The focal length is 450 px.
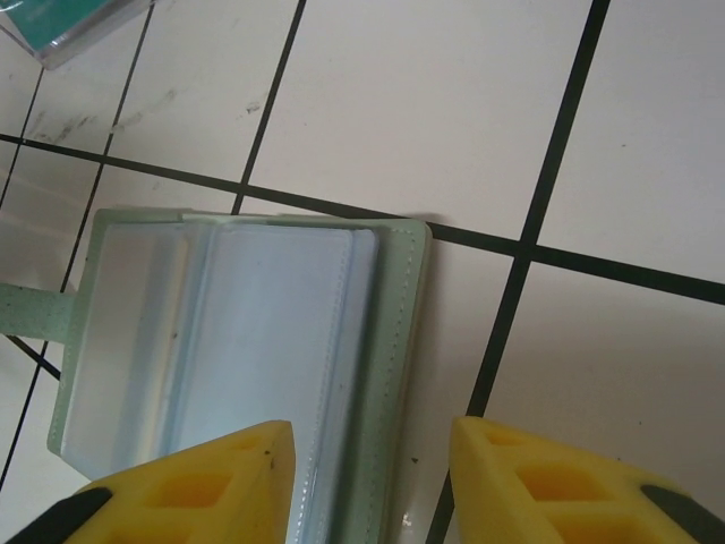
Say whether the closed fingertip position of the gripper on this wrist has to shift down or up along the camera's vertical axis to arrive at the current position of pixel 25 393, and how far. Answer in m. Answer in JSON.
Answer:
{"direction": "down", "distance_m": 0.022}

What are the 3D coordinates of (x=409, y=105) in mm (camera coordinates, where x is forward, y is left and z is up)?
(127, -14, 49)

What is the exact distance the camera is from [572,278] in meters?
0.10

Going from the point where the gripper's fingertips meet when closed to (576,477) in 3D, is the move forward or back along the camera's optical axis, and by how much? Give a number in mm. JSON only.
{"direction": "back", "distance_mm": 24}

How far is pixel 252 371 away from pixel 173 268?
0.05 metres

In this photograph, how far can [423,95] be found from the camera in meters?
0.13

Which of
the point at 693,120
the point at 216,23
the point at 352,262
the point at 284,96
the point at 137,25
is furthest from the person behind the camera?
the point at 137,25

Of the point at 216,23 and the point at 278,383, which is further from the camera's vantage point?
the point at 216,23

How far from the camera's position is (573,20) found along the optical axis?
0.11 metres

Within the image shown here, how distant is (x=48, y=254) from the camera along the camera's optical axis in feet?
0.73

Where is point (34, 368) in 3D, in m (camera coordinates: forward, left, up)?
(0.212, 0.157, -0.044)

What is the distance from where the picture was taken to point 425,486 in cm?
10.7

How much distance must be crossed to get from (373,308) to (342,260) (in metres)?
0.02

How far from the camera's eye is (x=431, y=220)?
118mm

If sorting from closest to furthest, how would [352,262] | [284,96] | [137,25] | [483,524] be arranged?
[483,524], [352,262], [284,96], [137,25]

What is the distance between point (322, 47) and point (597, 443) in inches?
5.49

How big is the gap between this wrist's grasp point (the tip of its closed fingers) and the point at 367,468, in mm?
19

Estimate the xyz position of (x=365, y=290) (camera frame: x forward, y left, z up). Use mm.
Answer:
(115, -1, -4)

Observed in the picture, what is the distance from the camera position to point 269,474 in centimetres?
7.3

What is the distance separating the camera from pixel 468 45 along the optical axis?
0.396 feet

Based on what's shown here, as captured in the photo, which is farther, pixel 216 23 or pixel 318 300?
pixel 216 23

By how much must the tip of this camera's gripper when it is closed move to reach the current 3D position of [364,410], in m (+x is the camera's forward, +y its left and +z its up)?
(0.017, 0.002, 0.001)

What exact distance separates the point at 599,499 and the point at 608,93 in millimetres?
85

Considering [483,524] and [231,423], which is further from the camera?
[231,423]

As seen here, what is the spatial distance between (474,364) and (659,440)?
0.04 meters

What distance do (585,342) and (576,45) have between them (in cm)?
7.0

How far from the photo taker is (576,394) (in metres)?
0.09
